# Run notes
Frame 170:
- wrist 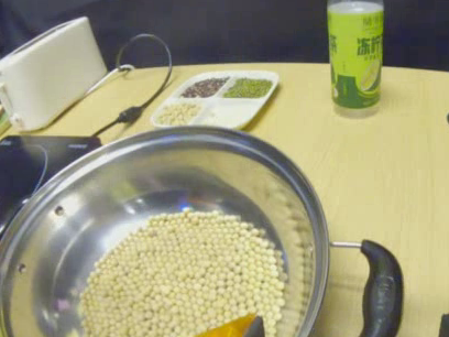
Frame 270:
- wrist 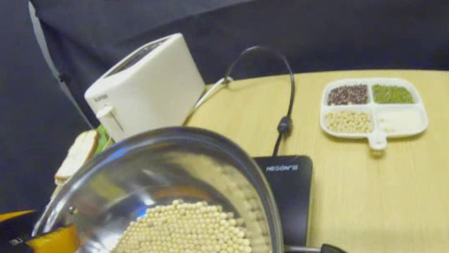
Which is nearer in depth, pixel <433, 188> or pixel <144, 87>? Pixel <433, 188>.
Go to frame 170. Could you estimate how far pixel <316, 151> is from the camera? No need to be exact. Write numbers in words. Thirty-eight centimetres.
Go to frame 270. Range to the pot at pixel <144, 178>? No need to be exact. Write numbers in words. Twenty-seven centimetres.
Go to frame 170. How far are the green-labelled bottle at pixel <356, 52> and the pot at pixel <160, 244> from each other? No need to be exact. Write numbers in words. Thirty centimetres.
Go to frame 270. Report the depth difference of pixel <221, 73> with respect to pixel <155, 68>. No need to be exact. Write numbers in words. Twenty-two centimetres.
